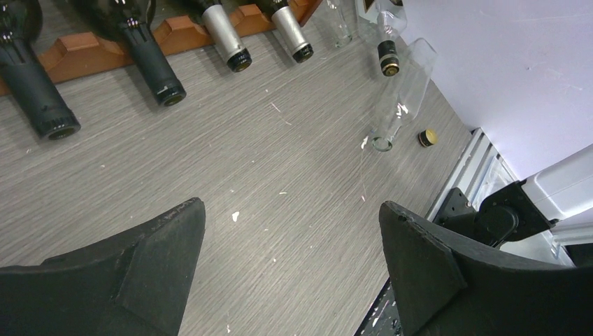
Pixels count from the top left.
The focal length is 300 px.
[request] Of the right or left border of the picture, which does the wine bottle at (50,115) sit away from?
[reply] right
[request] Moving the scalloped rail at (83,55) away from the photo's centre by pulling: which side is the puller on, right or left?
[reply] left
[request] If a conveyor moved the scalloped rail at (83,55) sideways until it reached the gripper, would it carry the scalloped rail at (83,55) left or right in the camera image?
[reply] right
